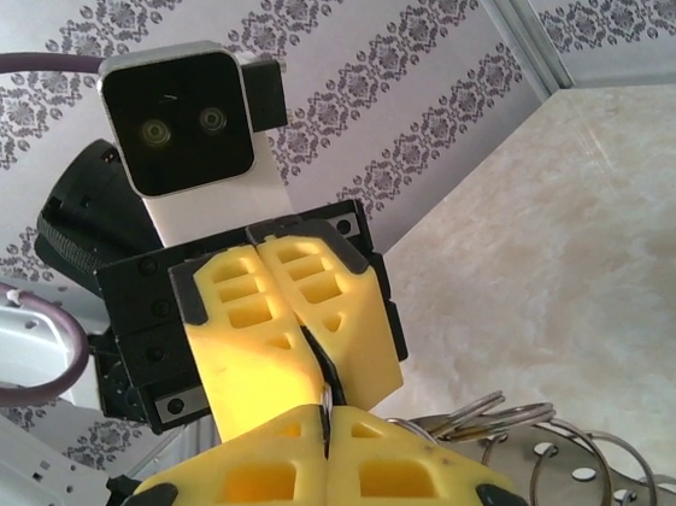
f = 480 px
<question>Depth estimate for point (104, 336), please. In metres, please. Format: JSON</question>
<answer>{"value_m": 0.266}</answer>
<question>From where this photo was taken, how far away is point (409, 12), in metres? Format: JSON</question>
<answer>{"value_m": 0.681}</answer>
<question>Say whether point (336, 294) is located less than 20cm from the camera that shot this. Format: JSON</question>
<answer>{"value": true}</answer>
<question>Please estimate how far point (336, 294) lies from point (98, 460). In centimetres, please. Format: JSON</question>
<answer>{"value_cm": 80.5}</answer>
